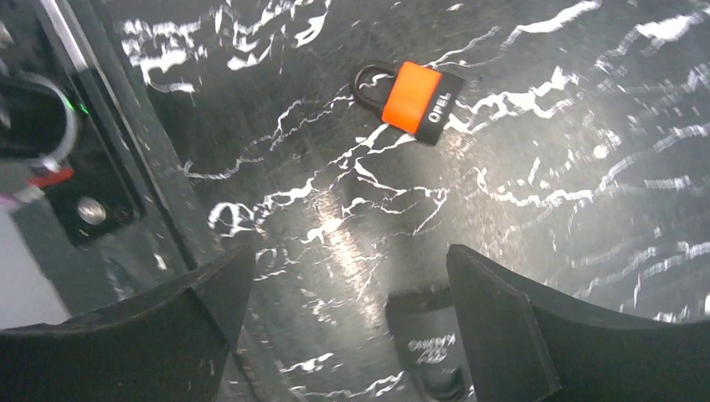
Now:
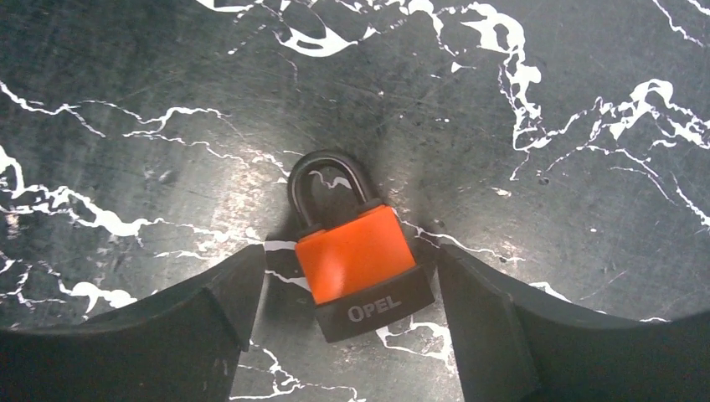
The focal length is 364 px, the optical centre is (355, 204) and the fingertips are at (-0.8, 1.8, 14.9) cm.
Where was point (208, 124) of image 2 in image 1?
[298, 111]
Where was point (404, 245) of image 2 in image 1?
[428, 69]
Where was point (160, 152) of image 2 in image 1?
[290, 142]
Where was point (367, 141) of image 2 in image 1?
[371, 47]
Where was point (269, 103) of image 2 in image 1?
[315, 75]
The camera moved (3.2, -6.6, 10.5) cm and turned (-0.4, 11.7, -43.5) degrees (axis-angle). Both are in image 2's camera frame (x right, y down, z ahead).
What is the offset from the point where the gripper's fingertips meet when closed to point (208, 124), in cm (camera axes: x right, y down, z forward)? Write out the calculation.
In image 1: (298, 111)
Lens distortion: small
Corrected for the turn = (298, 111) rotated by (0.4, -11.7, 43.5) degrees = (311, 64)
Disparity in x = 311 - 208 = 103 px
Pixels from centre = 311 - 355 = -44 px
Depth = (focal length × move right - pixels from centre × move ahead) / disparity = (364 × 3.2 - (-44) × 10.5) / 103 = (1164.8 - (-462)) / 103 = 1626.8 / 103 = 15.8 cm
Right of the camera = (x - centre x) × depth / focal length = (208 - 355) × 15.8 / 364 = -6.4 cm
Down from the camera = (y - centre y) × depth / focal length = (124 - 204) × 15.8 / 364 = -3.5 cm
From the fingertips = (right, down, depth) - fingertips = (-6.4, -3.5, 15.8) - (-0.8, 1.8, 14.9) = (-5.6, -5.3, 0.9) cm
Between the fingers? no
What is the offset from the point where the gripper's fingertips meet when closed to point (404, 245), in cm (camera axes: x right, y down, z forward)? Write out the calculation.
In image 1: (428, 69)
Lens distortion: small
Corrected for the turn = (428, 69) rotated by (0.4, -11.7, 43.5) degrees = (430, 130)
Disparity in y = 130 - 245 = -115 px
Pixels from centre = 130 - 204 = -74 px
Depth = (focal length × move down - pixels from centre × move ahead) / disparity = (364 × (-6.6) - (-74) × 10.5) / (-115) = (-2402.4 - (-777)) / (-115) = -1625.4 / (-115) = 14.1 cm
Right of the camera = (x - centre x) × depth / focal length = (404 - 355) × 14.1 / 364 = 1.9 cm
Down from the camera = (y - centre y) × depth / focal length = (245 - 204) × 14.1 / 364 = 1.6 cm
From the fingertips = (right, down, depth) - fingertips = (1.9, 1.6, 14.1) - (-0.8, 1.8, 14.9) = (2.7, -0.2, -0.8) cm
Between the fingers? maybe
